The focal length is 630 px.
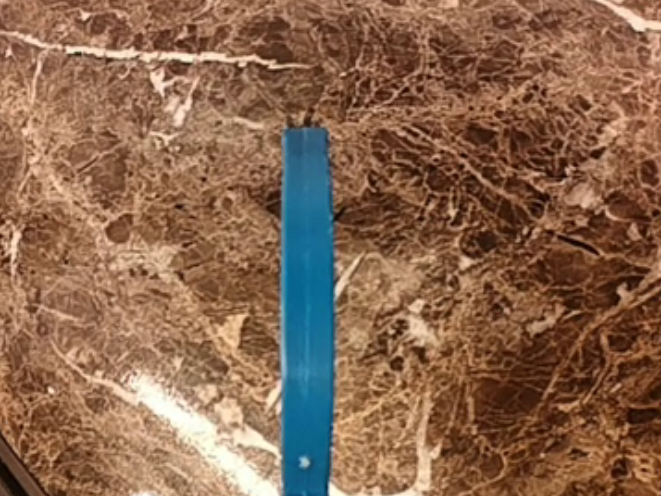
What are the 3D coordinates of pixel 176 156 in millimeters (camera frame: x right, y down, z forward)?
(-74, -45, 300)

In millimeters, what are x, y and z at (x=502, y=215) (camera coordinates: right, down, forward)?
(66, -12, 236)

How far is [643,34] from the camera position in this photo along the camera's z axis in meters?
0.234

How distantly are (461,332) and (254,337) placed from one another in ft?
0.279

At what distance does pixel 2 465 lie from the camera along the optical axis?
288 millimetres

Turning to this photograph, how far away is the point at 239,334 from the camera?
261mm

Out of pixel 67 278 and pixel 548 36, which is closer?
pixel 548 36

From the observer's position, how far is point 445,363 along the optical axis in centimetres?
22.8

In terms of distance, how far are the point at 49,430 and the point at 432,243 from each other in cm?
20.4

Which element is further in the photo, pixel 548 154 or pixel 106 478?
pixel 106 478

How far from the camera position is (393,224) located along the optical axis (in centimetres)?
25.1

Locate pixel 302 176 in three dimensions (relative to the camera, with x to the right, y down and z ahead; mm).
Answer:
(-4, -12, 102)

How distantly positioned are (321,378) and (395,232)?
0.542 feet

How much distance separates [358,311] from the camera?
0.806 ft

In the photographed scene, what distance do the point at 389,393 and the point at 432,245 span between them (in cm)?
5.9

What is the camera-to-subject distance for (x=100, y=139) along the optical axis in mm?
324

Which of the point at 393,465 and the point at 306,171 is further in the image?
the point at 393,465

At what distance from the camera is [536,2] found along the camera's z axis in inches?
10.06

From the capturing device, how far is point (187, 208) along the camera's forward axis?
0.289 metres

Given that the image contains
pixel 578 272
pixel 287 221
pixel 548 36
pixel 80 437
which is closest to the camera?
pixel 287 221

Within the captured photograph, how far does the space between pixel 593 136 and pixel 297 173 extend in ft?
0.559

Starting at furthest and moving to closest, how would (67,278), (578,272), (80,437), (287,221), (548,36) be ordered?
(67,278)
(80,437)
(548,36)
(578,272)
(287,221)

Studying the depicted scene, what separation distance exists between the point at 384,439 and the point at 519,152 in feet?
0.399
